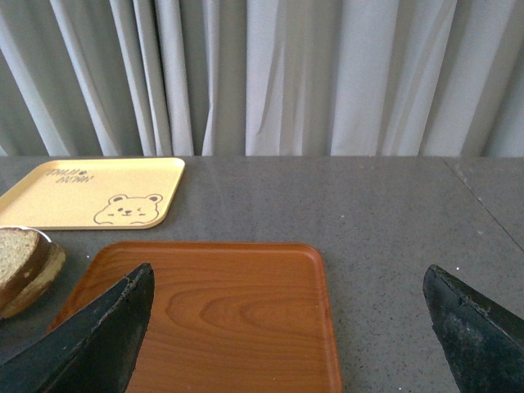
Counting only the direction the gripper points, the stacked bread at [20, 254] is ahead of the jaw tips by 197 mm.
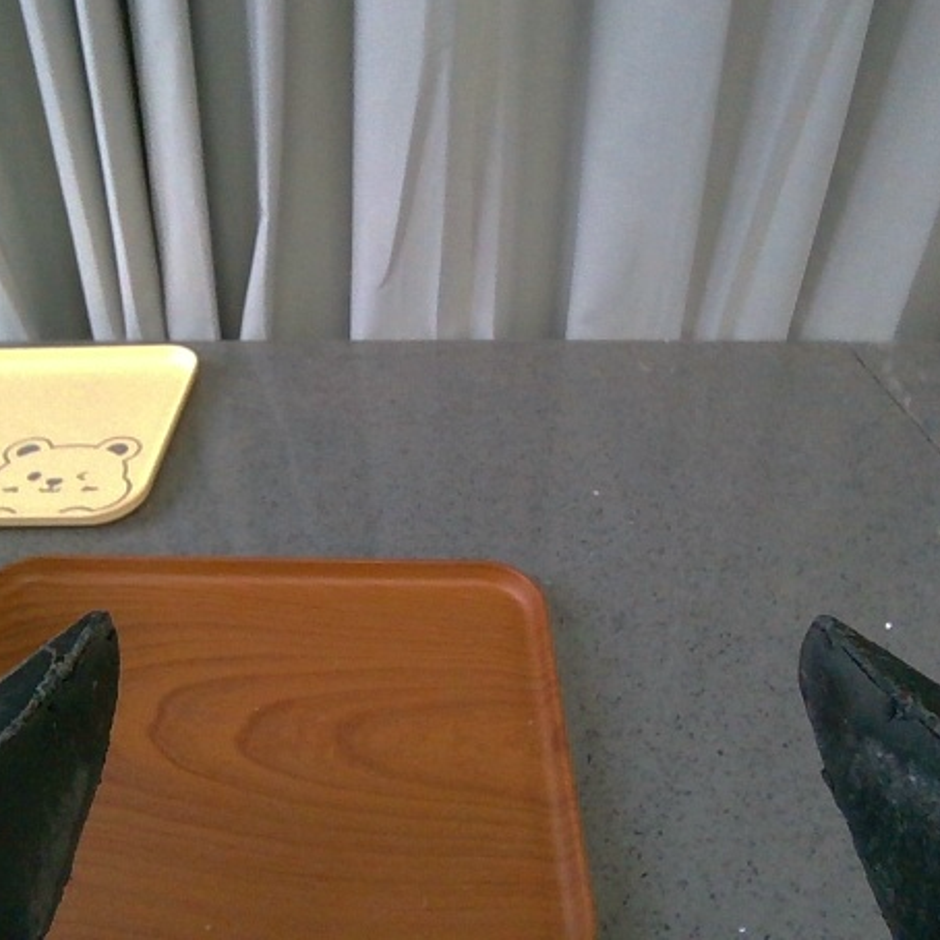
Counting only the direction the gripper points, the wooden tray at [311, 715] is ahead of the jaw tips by 194 mm.
